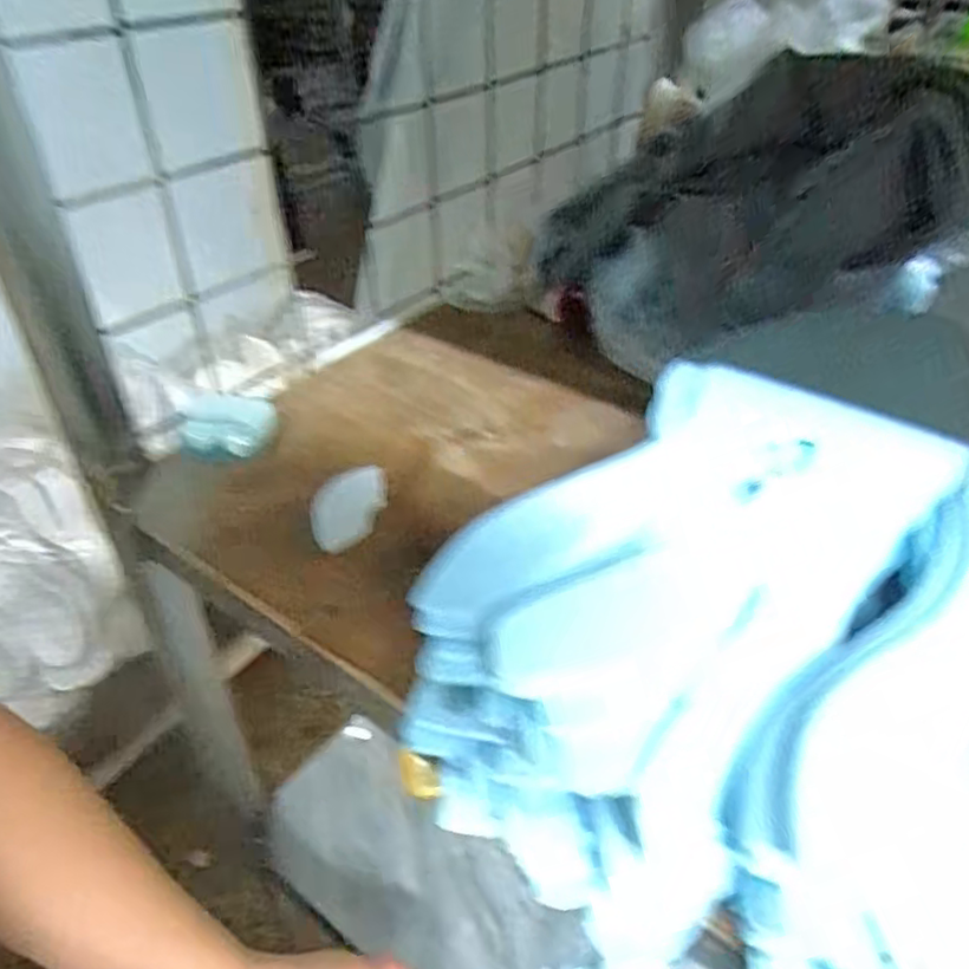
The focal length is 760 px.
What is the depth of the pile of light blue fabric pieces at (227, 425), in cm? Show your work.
Edges: (176, 413), (277, 423)
Actual size: about 5.8 cm
Size in pixels = sqrt((277 - 176)^2 + (423 - 413)^2) = 101 px
Distance from the camera = focal length * actual size / size in pixels = 760 * 5.8 / 101 = 43.6 cm
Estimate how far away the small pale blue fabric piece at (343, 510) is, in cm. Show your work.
Edges: (347, 470), (347, 550)
Actual size: about 4.1 cm
Size in pixels = 550 - 470 = 80 px
Distance from the camera = focal length * actual size / size in pixels = 760 * 4.1 / 80 = 38.9 cm
